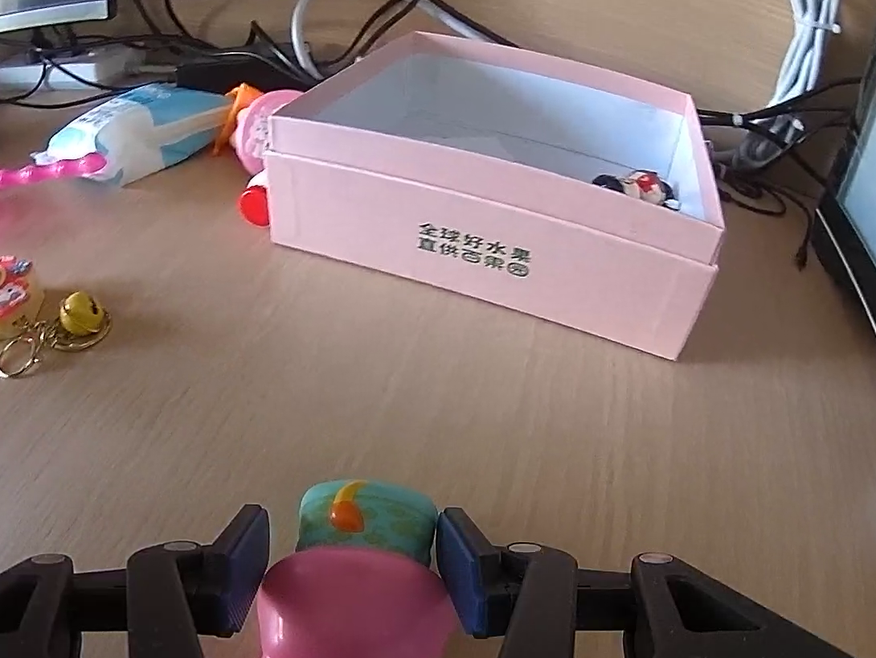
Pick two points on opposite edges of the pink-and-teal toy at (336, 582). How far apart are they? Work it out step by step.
Actual span ≈ 3.7 cm
Opposite edges: (263, 580), (443, 585)
Apparent span = √((443 − 263)² + (585 − 580)²) = 180 px
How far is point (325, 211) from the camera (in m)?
0.26
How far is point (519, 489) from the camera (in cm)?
19.4
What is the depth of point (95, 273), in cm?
27.7
